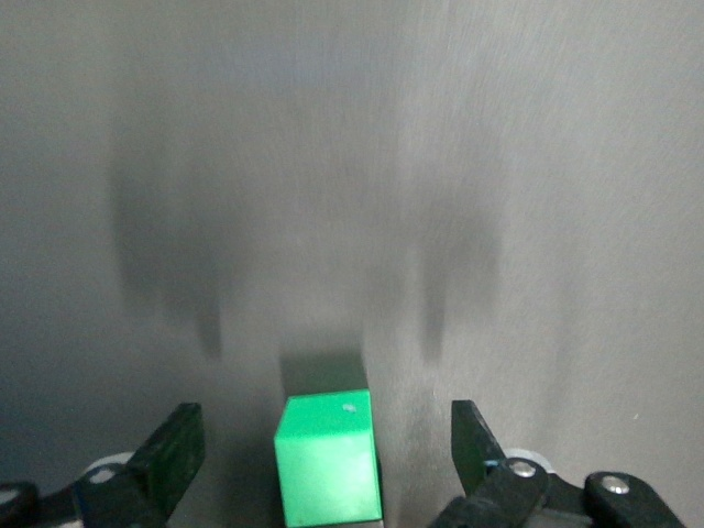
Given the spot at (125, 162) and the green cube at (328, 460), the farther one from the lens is the spot at (125, 162).
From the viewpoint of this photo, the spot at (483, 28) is 161 millimeters away.
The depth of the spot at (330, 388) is 184 millimeters.
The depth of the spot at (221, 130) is 172 millimeters.
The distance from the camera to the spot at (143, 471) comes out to 113 millimeters.
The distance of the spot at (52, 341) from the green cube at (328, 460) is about 138 millimeters.
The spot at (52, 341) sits 189 millimeters from the camera.
